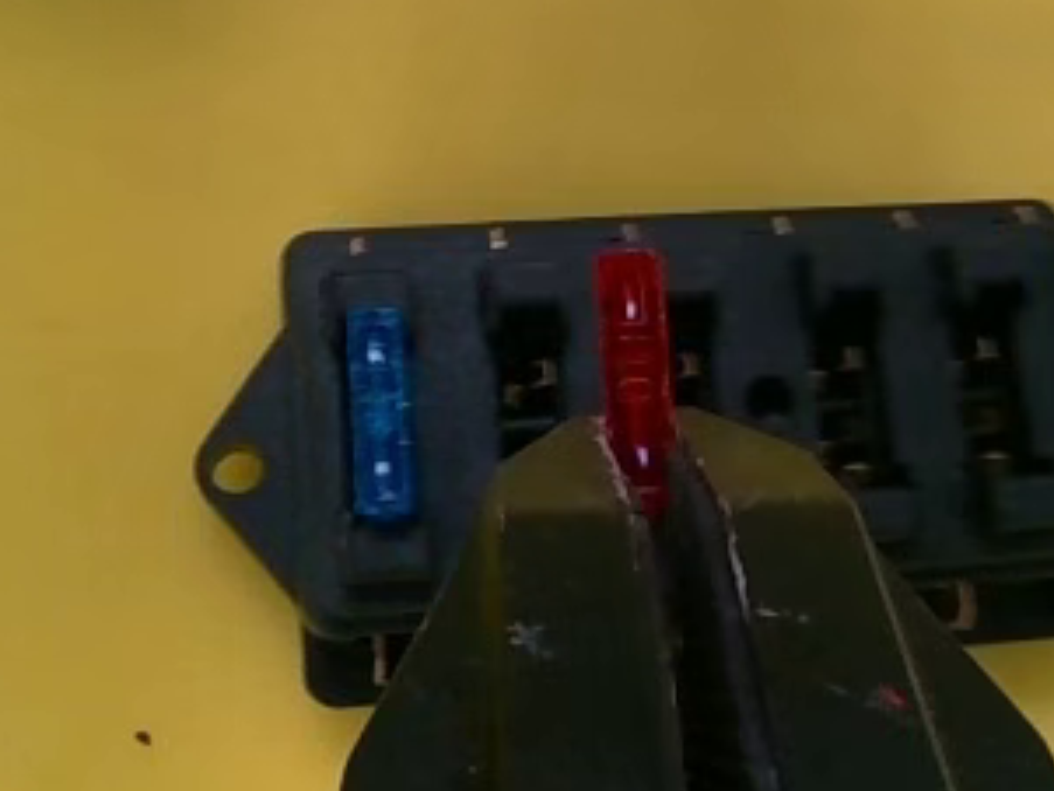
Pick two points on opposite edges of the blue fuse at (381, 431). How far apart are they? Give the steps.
True size ≈ 2.2 cm
Edge pixels: (376, 305), (386, 525)
Size in pixels = √((386 − 376)² + (525 − 305)²) = 220 px
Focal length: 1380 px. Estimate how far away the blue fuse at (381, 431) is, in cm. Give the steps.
Distance = focal length × true size ÷ size in pixels = 1380 × 2.2 ÷ 220 = 13.8 cm
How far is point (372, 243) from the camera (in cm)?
14.7
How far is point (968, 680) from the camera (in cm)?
6.8
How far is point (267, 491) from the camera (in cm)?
14.5
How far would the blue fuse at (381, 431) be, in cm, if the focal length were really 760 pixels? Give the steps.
Distance = focal length × true size ÷ size in pixels = 760 × 2.2 ÷ 220 = 7.6 cm
